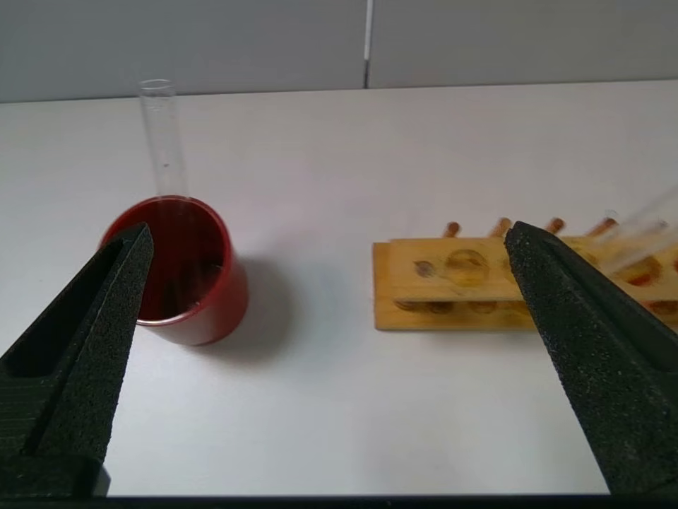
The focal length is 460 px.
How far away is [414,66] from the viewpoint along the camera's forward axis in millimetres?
392

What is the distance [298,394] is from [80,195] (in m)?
0.254

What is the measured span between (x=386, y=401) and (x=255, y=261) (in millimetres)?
142

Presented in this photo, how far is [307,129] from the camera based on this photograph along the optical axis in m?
0.400

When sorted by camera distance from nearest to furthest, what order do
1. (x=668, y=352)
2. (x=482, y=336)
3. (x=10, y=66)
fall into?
(x=668, y=352)
(x=482, y=336)
(x=10, y=66)

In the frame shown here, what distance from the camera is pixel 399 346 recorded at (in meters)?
0.332

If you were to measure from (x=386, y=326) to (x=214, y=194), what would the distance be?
7.04 inches

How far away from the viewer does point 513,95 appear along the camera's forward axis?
16.23 inches

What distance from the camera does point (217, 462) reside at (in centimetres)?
30.0

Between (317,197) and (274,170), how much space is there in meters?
0.046

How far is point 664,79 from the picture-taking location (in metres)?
0.420

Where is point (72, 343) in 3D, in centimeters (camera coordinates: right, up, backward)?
(-4.7, -1.6, -7.6)

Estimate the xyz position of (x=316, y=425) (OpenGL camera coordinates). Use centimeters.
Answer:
(-1.6, -11.7, -31.1)

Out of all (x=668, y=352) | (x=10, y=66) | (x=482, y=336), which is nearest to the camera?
(x=668, y=352)

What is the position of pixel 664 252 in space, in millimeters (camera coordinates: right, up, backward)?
(178, 1, -266)

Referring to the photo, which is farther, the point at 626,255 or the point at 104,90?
the point at 104,90

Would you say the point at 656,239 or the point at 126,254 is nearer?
the point at 126,254

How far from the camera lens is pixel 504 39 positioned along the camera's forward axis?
0.369 m

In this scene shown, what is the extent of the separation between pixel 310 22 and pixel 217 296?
0.739 ft

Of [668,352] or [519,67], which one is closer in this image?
[668,352]

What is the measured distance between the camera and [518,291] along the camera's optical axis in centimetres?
25.7

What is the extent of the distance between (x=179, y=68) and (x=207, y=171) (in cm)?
9.4

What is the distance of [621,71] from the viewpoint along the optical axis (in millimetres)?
408
